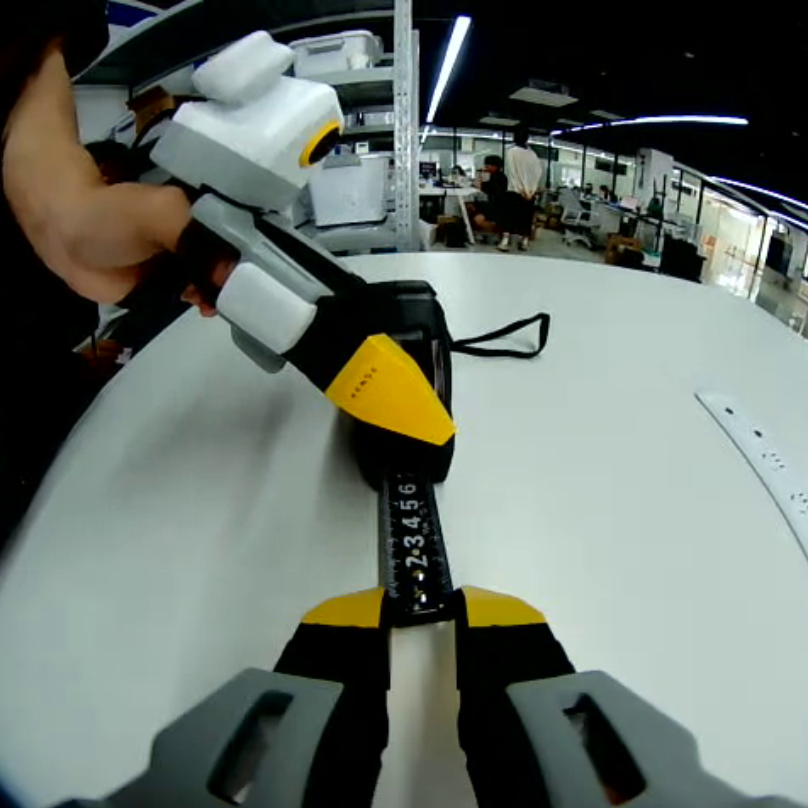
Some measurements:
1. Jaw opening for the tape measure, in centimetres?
2.4
